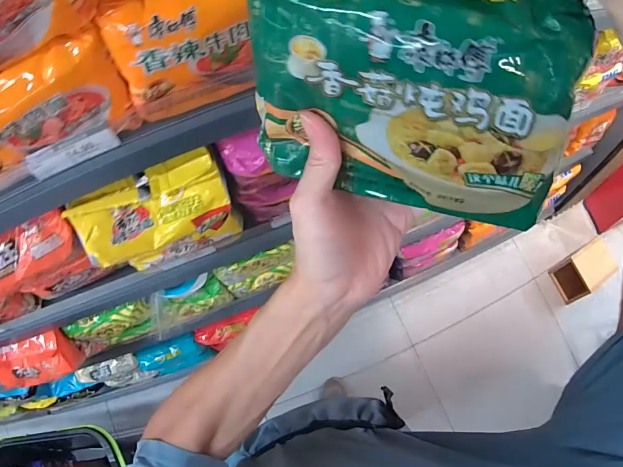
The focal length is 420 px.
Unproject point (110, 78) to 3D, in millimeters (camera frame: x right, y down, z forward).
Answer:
(-180, -135, 322)

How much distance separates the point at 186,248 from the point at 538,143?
54.7 cm

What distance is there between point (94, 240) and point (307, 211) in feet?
1.03

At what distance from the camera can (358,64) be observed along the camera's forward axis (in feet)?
0.66

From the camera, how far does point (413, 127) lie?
220mm

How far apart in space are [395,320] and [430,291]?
0.591ft

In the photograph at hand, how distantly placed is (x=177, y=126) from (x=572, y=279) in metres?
1.79

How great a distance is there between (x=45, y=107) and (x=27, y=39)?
70mm

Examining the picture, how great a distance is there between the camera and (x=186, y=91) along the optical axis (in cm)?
36.8

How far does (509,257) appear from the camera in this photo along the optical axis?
1611 mm

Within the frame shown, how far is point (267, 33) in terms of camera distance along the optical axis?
0.21 meters

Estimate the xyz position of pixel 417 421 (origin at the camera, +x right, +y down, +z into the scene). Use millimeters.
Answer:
(396, 715, 1426)

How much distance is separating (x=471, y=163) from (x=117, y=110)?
1.041 feet

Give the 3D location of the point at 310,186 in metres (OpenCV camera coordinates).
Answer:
(-0.001, -0.029, 0.254)

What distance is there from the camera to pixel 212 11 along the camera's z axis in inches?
11.74

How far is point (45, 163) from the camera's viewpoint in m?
0.36

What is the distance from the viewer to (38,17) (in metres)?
0.23

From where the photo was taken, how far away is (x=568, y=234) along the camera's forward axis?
1.67 metres
